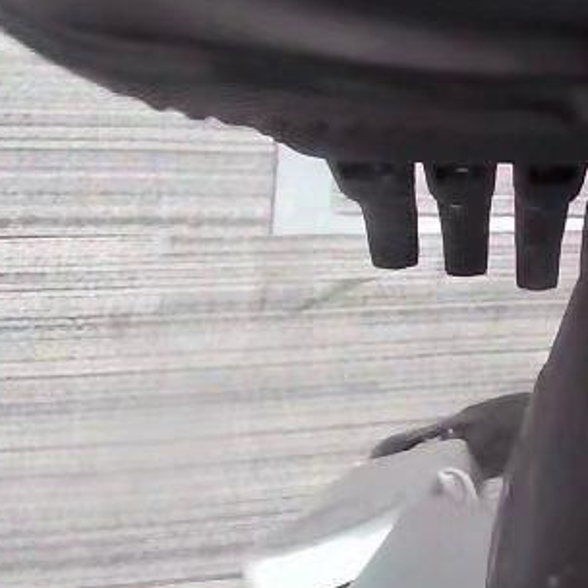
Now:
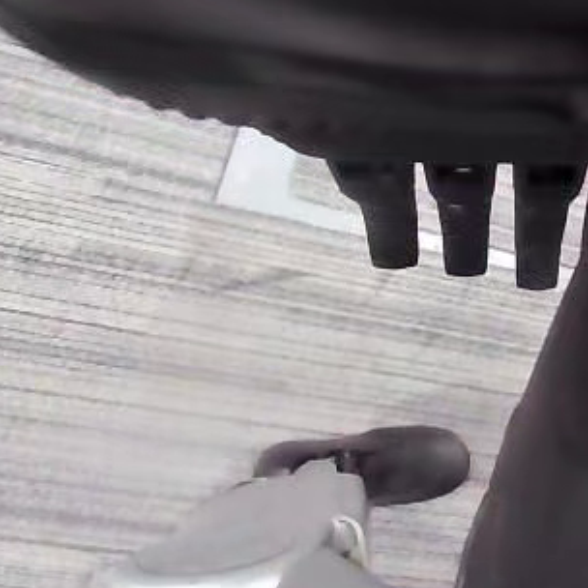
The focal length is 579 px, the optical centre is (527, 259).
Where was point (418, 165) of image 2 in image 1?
on the gripper
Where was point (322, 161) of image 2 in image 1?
on the gripper
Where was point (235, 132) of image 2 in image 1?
moved
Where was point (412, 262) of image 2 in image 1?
on the gripper
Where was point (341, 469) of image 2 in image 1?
on the gripper
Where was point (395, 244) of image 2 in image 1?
on the gripper
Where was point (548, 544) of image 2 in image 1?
on the gripper
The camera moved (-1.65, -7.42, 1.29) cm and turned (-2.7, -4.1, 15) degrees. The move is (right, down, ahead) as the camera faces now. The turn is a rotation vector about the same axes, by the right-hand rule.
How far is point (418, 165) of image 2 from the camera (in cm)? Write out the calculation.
Same point in image 1: it moves with the camera, so can't triangulate
Estimated depth ~ 6.3 cm
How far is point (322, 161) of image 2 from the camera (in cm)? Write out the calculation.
Same point in image 1: it moves with the camera, so can't triangulate
Estimated depth ~ 5.3 cm
